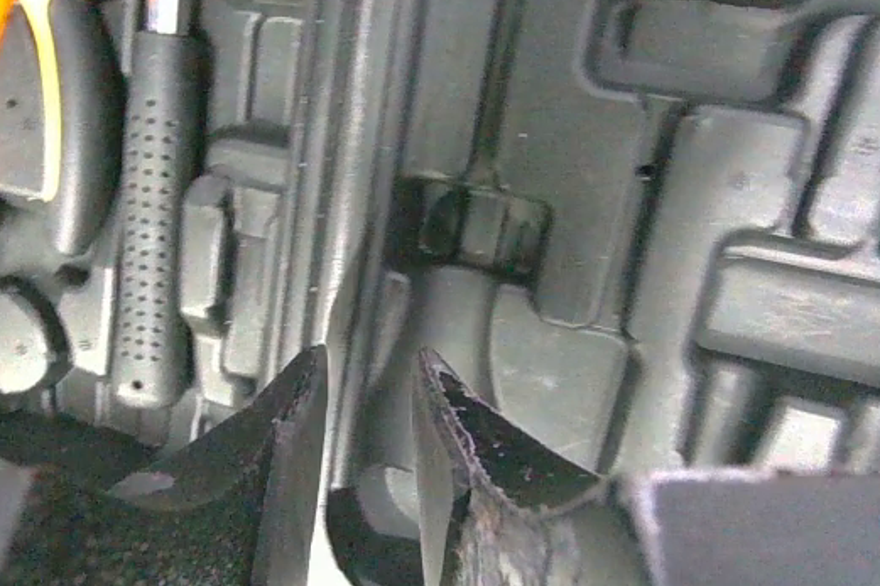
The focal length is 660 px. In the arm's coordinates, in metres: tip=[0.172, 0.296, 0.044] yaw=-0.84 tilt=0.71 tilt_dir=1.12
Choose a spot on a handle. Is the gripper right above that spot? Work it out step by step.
Handle: at (149, 372)
Spot straight below the gripper: (387, 342)
Offset right in the image ≈ -0.073 m
Offset up in the image ≈ -0.017 m
Image right, in the arm's axes = (cos(yaw), sin(yaw)) = (cos(-0.84), sin(-0.84)) = (0.667, -0.745)
Image up, in the arm's axes = (-sin(yaw), cos(yaw)) = (0.745, 0.667)
Move = offset right × image right + offset up × image up = -0.073 × (0.667, -0.745) + (-0.017) × (0.745, 0.667) = (-0.061, 0.043) m
New position = tip + move = (0.172, 0.296) + (-0.061, 0.043) = (0.111, 0.339) m
Distance to move = √((-0.061)² + 0.043²) = 0.075 m
Lined up (within 0.02 m)? 0.075 ≥ 0.02, so no
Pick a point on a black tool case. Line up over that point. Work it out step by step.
Black tool case: at (554, 127)
Spot straight below the gripper: (387, 342)
Offset right in the image ≈ 0.037 m
Offset up in the image ≈ 0.052 m
Image right, in the arm's axes = (cos(yaw), sin(yaw)) = (cos(-0.84), sin(-0.84)) = (0.667, -0.745)
Image up, in the arm's axes = (-sin(yaw), cos(yaw)) = (0.745, 0.667)
Move = offset right × image right + offset up × image up = 0.037 × (0.667, -0.745) + 0.052 × (0.745, 0.667) = (0.063, 0.007) m
New position = tip + move = (0.172, 0.296) + (0.063, 0.007) = (0.235, 0.303) m
Distance to move = √(0.063² + 0.007²) = 0.063 m
Lined up already (within 0.02 m)? 0.063 ≥ 0.02, so no
